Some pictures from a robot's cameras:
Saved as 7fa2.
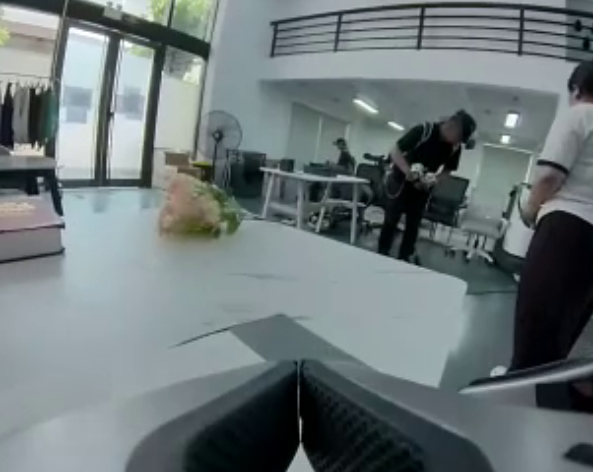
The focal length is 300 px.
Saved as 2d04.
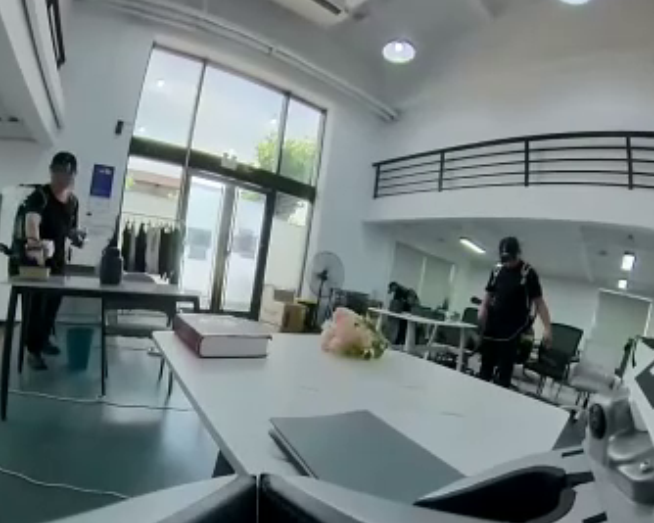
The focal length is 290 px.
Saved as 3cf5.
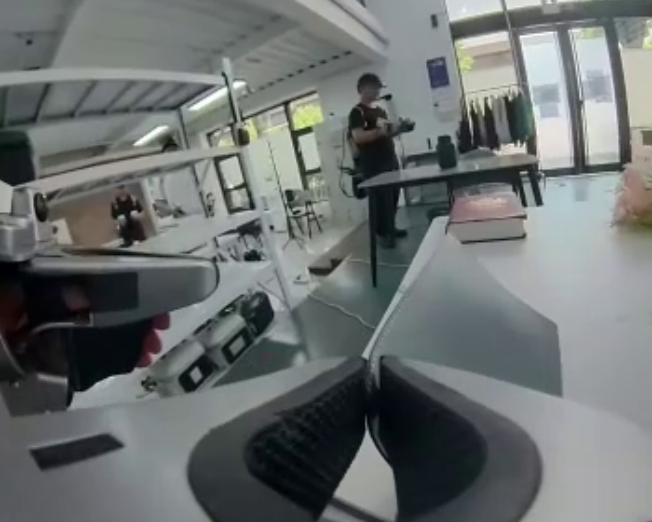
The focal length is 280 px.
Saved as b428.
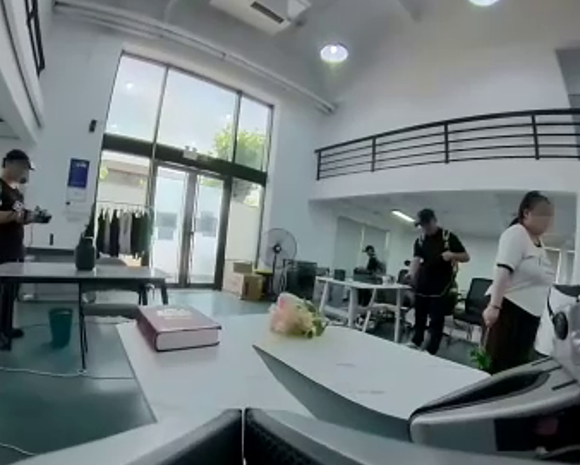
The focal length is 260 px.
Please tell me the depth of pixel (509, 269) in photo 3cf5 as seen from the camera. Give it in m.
0.38m
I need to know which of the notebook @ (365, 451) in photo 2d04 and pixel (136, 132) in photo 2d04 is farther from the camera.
pixel (136, 132) in photo 2d04
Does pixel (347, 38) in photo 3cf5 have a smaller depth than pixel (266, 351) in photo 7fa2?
no
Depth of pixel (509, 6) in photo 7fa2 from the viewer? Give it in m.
3.10m
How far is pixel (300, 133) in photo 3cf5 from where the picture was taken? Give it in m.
4.84m
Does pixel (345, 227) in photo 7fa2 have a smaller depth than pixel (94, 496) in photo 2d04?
no
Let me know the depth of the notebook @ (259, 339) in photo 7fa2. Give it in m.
0.30m
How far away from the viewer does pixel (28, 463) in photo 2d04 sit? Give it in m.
0.66m
